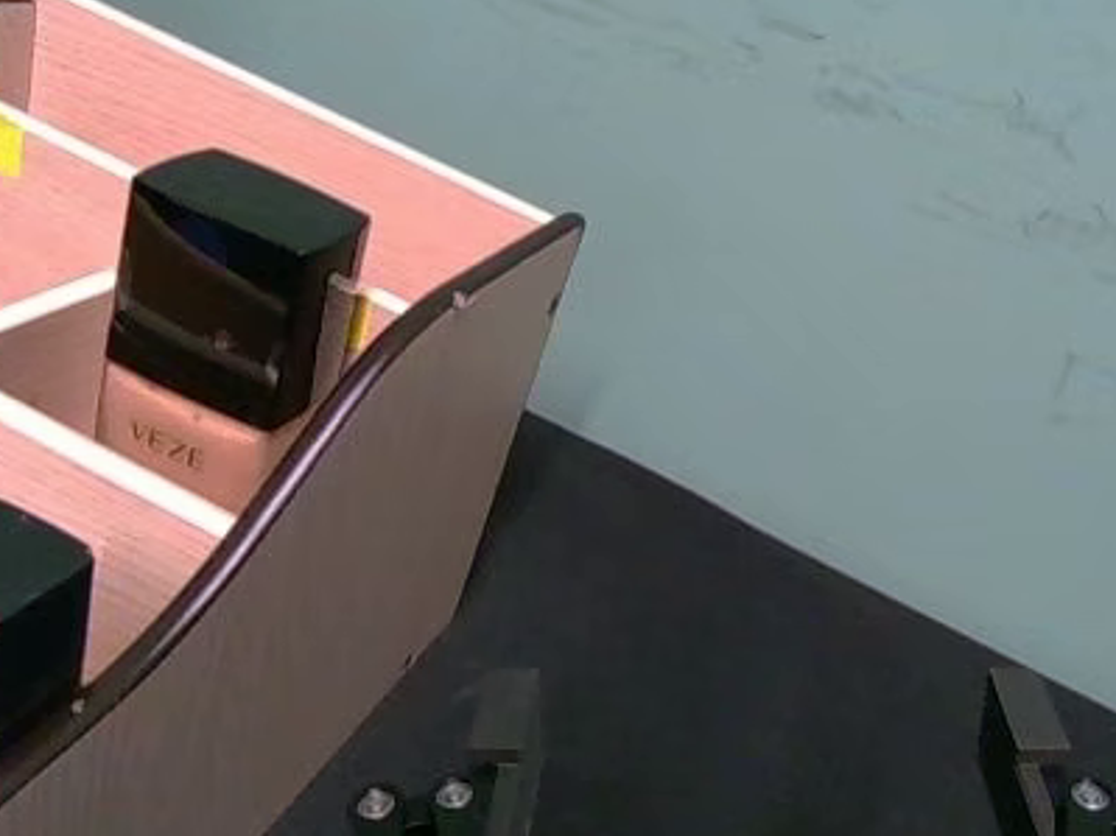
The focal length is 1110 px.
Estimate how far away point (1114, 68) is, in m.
0.359
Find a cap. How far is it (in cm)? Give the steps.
Location: (236, 250)
Endpoints: (188, 398), (264, 170)
Apparent span = √((264 - 188)² + (398 - 170)²) = 240 px
Real span ≈ 4.6 cm
Depth = focal length · real span / apparent span = 1110 · 4.6 / 240 = 21.3 cm
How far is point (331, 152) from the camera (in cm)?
28.4
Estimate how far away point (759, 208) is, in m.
0.412
